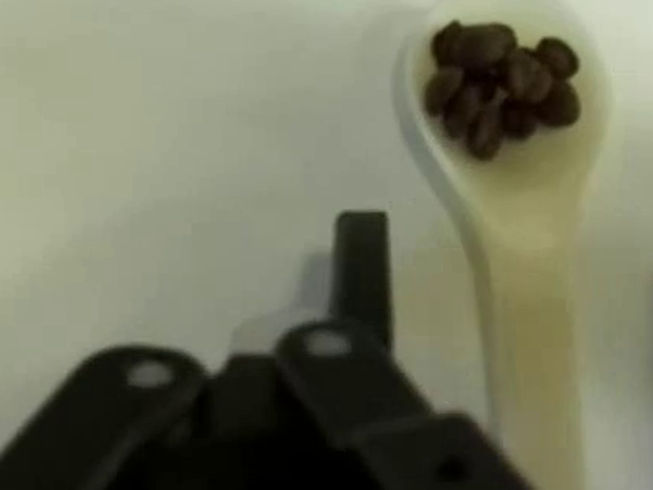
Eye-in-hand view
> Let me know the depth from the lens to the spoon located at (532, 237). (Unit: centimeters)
18.5
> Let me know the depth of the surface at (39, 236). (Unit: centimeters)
17.5
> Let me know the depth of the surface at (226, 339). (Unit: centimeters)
17.0
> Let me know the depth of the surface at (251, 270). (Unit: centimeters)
17.7
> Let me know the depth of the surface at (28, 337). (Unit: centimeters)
16.5
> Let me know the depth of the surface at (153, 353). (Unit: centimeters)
11.9
